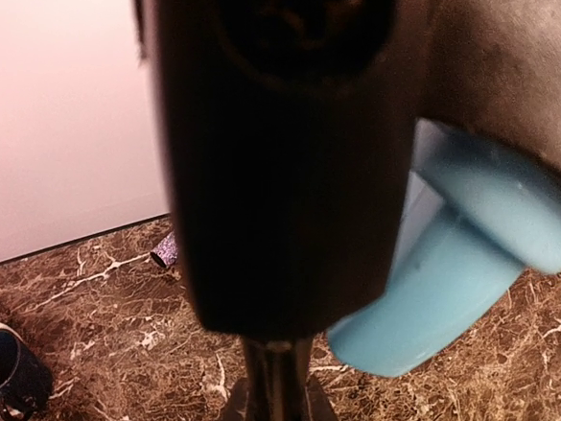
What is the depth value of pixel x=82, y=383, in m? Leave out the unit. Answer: 0.326
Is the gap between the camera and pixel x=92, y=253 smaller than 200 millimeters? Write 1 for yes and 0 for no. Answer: 0
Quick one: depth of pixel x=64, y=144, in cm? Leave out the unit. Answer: 44.8
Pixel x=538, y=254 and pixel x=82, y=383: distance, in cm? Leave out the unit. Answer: 46.0
